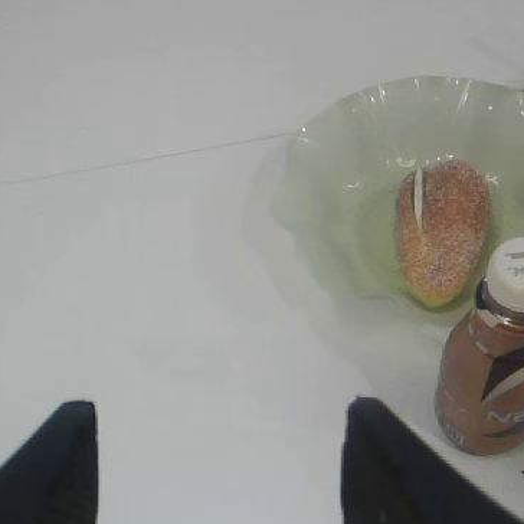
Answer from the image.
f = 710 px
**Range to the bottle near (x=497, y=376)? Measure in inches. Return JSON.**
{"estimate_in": 13.9}

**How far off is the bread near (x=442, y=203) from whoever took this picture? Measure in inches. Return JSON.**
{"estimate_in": 18.2}

